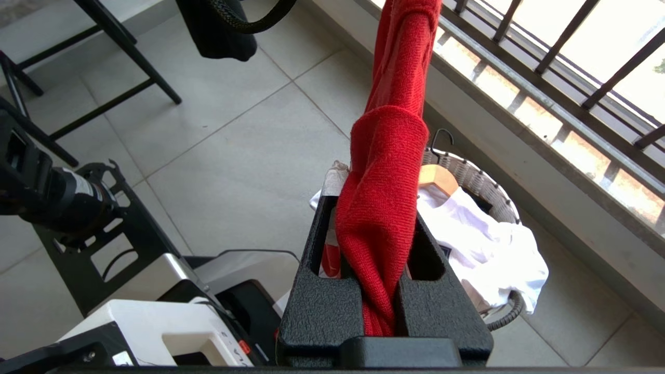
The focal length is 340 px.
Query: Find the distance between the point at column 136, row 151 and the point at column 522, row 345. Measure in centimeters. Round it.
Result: 130
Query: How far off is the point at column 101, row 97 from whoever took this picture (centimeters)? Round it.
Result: 123
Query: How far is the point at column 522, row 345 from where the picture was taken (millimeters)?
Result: 846
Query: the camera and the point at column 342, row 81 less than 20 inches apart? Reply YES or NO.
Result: NO
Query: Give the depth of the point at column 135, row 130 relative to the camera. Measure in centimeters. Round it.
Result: 117
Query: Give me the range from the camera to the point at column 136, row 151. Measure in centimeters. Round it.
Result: 113
